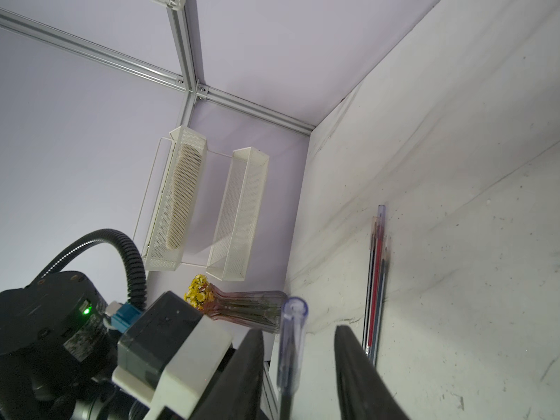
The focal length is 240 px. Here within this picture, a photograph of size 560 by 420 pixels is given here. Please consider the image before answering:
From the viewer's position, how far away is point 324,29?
0.451 metres

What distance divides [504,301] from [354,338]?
0.177m

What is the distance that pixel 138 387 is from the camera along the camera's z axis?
12.5 centimetres

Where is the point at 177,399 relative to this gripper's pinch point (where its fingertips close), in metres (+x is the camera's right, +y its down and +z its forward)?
(-0.054, 0.033, 0.018)

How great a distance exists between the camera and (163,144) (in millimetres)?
715

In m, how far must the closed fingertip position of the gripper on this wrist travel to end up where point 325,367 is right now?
0.381

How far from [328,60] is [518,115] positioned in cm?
42.2

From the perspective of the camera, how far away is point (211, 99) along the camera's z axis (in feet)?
2.500

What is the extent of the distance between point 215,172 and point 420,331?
656mm

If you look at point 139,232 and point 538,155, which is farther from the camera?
point 139,232

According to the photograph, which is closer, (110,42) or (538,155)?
(538,155)

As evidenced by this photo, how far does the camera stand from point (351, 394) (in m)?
0.068

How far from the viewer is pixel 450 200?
9.33 inches

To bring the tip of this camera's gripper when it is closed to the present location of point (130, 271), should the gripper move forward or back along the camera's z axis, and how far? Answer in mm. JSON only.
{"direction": "forward", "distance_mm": 60}

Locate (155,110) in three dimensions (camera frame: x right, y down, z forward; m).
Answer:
(-0.366, -0.279, 0.724)

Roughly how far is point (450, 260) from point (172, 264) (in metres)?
0.588

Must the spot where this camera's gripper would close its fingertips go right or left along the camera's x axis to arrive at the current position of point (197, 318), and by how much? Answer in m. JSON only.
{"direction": "left", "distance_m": 0.051}

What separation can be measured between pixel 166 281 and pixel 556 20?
32.49 inches

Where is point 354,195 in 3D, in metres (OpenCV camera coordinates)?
(0.140, -0.027, 0.429)

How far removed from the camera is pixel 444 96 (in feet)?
0.884

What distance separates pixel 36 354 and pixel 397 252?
335mm

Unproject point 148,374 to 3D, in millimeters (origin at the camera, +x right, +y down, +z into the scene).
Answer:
(-61, 72, 117)

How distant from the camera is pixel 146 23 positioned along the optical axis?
1.861ft

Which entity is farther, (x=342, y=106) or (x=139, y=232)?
(x=139, y=232)

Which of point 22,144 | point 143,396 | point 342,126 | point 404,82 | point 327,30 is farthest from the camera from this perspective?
point 22,144

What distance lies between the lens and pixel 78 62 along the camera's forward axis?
0.691m

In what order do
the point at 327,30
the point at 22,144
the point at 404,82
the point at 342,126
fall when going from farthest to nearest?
the point at 22,144 → the point at 342,126 → the point at 327,30 → the point at 404,82
